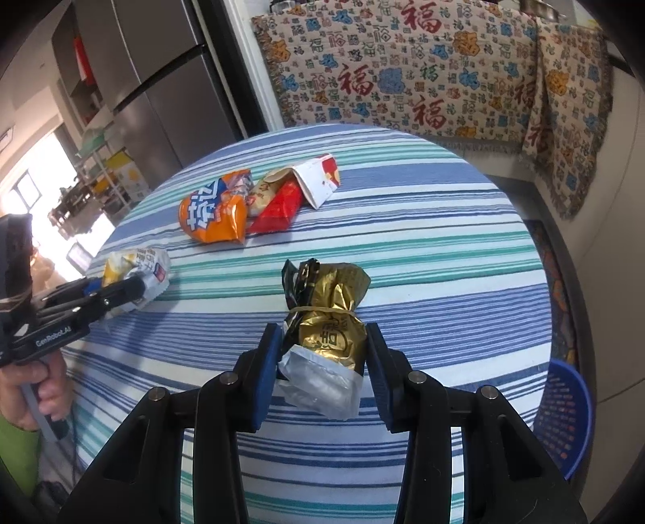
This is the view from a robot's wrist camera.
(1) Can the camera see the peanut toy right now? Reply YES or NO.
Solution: NO
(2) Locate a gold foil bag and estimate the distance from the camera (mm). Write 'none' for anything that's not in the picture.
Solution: (x=329, y=319), 108 mm
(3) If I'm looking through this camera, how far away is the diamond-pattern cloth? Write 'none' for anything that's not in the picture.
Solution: none
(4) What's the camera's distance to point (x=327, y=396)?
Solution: Approximately 92 mm
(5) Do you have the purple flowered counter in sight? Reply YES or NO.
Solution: NO
